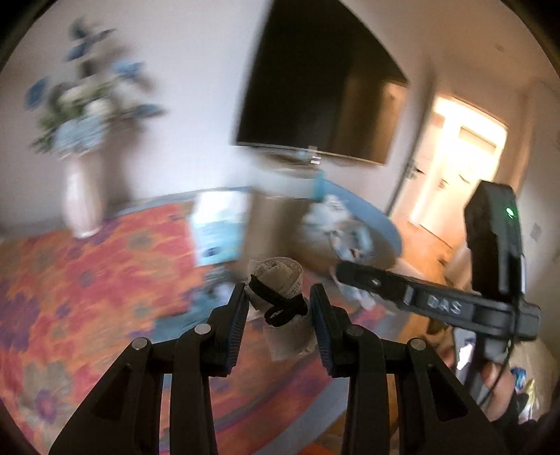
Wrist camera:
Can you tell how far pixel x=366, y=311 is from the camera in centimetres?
approximately 32.2 centimeters
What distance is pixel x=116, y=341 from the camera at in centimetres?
approximately 17.9 centimeters
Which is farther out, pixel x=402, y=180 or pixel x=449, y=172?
pixel x=449, y=172
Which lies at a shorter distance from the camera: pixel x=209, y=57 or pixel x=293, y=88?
pixel x=209, y=57
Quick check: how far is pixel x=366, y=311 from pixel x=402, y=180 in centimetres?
approximately 192.9 centimeters
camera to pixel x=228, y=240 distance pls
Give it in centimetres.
approximately 32.3 centimeters
